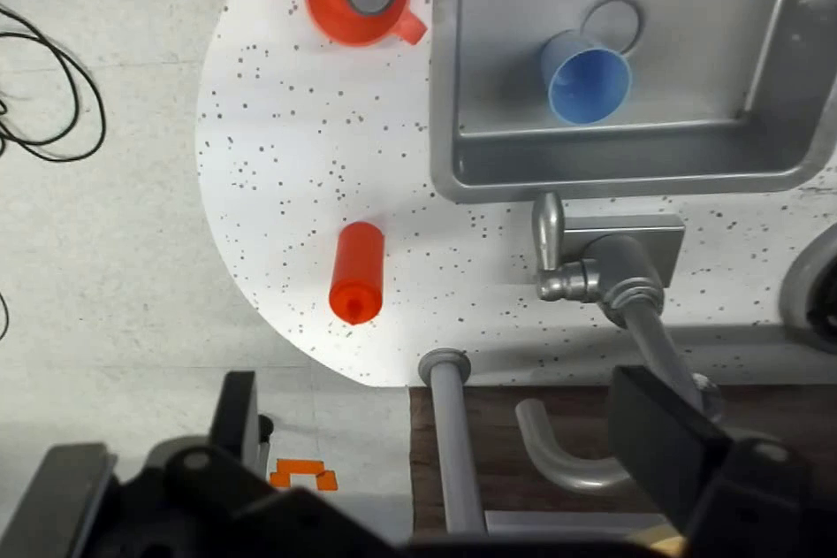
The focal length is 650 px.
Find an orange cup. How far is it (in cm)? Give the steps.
Pixel: (354, 28)
Edge pixels: (314, 22), (422, 22)
Size in pixels = 422 - 314 = 108 px
Real size: about 6.0 cm
Distance from the camera = focal length * real size / size in pixels = 650 * 6.0 / 108 = 36.1 cm
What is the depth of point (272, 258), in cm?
49.6
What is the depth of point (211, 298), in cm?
120.2
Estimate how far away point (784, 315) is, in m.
0.481
